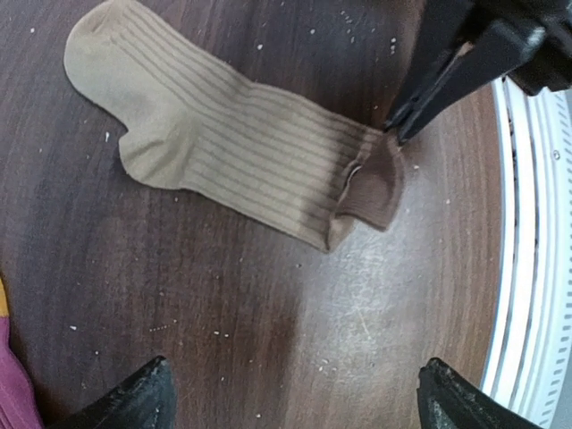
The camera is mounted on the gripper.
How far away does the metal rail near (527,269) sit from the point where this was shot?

0.19 meters, roughly.

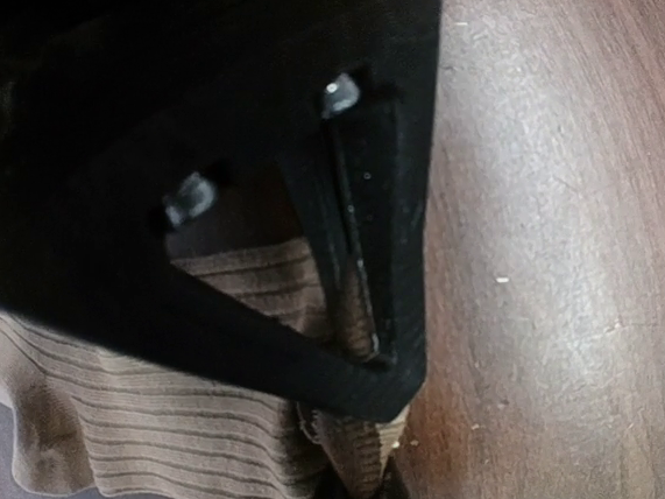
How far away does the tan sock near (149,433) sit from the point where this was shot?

0.11 meters, roughly.

